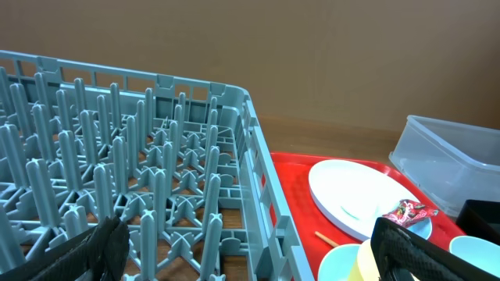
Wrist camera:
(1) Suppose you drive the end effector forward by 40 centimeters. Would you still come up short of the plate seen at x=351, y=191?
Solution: no
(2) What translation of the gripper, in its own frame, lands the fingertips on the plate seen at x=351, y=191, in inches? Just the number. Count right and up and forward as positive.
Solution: [6.6, -7.4, 10.6]
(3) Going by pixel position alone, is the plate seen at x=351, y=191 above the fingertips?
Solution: yes
